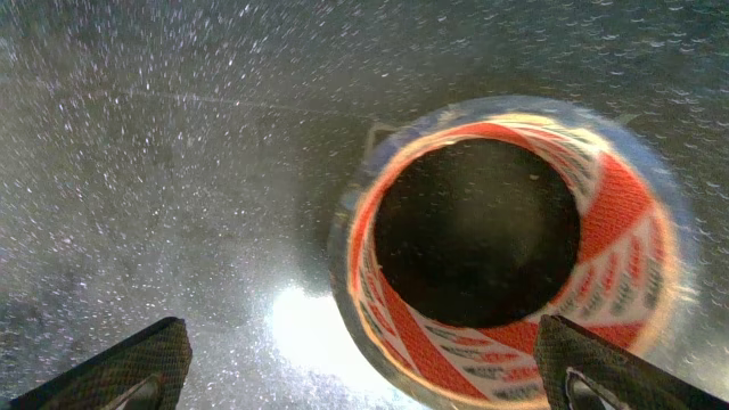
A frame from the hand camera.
how much distance between gripper fingers and the tape roll seen at (399, 329)
Report lengths in centimetres. A rough figure will do. Answer: 3cm
